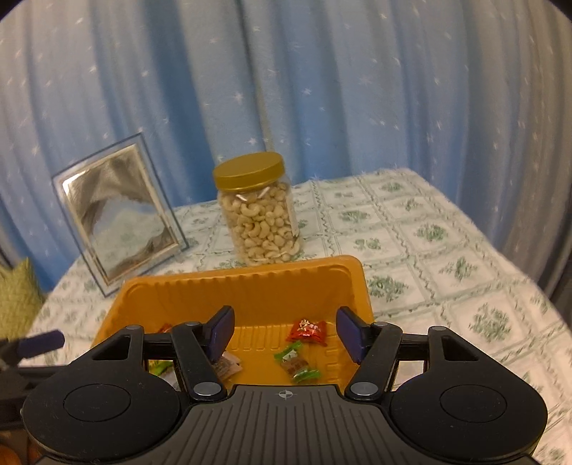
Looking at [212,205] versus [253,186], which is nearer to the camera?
[253,186]

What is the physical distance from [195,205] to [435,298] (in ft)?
1.817

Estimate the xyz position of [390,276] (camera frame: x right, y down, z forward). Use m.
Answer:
(0.129, 0.035, 0.306)

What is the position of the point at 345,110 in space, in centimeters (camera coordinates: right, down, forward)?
(13.9, -31.4, 54.3)

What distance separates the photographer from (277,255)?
14.16 inches

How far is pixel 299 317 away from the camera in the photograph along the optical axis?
0.272 m

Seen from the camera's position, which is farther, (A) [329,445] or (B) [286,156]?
(B) [286,156]

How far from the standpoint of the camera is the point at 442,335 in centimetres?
7.7

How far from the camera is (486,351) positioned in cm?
19.1

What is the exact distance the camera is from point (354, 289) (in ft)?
0.706

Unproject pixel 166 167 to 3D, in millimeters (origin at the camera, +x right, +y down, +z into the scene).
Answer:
(-297, -202, 605)

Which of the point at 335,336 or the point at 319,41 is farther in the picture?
the point at 319,41

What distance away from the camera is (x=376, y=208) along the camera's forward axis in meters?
0.441

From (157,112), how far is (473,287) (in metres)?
0.707

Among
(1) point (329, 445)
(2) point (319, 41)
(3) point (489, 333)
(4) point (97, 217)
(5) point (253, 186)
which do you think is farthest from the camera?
(2) point (319, 41)

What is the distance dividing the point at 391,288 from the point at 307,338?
0.117 m

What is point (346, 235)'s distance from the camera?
0.395 meters

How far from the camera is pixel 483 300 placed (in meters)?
0.235

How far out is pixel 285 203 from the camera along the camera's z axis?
0.342 m

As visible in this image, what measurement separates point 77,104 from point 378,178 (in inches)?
31.45

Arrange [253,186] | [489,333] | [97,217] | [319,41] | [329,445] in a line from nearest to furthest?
[329,445], [489,333], [253,186], [97,217], [319,41]

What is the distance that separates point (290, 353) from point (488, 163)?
73.8 centimetres

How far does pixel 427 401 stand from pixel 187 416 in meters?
0.054
